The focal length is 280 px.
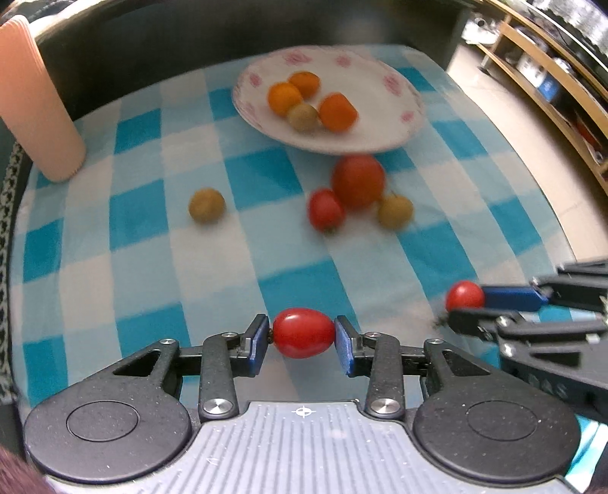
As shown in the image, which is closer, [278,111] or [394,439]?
[394,439]

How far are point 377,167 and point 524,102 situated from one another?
4.526 ft

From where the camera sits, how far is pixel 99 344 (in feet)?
0.535

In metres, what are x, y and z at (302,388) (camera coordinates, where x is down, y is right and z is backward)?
(0.084, -0.001, -0.169)

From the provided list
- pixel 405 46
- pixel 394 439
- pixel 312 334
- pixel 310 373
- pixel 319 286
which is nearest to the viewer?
pixel 394 439

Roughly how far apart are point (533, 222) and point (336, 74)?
0.903ft

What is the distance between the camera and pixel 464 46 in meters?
1.047

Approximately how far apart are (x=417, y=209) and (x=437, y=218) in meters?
0.020

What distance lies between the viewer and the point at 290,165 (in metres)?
0.235

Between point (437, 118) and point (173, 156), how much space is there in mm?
289

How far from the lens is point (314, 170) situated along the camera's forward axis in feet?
0.770

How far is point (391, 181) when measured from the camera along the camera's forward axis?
23.6 centimetres

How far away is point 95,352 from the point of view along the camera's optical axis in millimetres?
160

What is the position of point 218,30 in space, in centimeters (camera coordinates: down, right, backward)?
(-26.2, -9.8, -23.9)

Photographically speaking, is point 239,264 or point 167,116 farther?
point 167,116

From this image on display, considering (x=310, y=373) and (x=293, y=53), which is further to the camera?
(x=293, y=53)

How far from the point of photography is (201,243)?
202 mm

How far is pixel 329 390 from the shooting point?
0.169 metres

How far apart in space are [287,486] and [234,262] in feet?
0.563

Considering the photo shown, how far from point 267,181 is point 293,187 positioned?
0.89 inches

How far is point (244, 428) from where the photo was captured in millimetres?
50

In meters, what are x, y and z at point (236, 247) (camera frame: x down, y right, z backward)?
(-0.008, -0.049, -0.203)

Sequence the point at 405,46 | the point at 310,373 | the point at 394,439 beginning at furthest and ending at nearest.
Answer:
1. the point at 405,46
2. the point at 310,373
3. the point at 394,439
